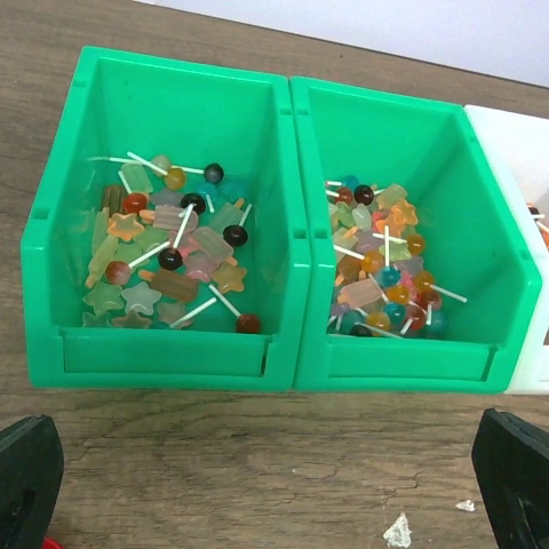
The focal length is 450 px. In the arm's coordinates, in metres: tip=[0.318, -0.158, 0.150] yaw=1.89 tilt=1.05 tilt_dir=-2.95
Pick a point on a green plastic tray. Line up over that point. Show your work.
Green plastic tray: pixel (383, 137)
Where the gripper would land: (204, 519)
Error right in the image ≈ 0.100 m
Error up in the image ≈ 0.224 m
Image right, in the arm's axes = (cos(yaw), sin(yaw)) = (cos(1.89), sin(1.89)) = (-0.314, 0.949)
Image up, in the arm's axes = (-sin(yaw), cos(yaw)) = (-0.949, -0.314)
Move = error right × image right + error up × image up = 0.100 × (-0.314, 0.949) + 0.224 × (-0.949, -0.314) = (-0.244, 0.025) m
Goal = tip + move = (0.318, -0.158) + (-0.244, 0.025) = (0.074, -0.133) m
Distance to move = √((-0.244)² + 0.025²) = 0.245 m
Lined up already (within 0.02 m)? 0.245 ≥ 0.02, so no
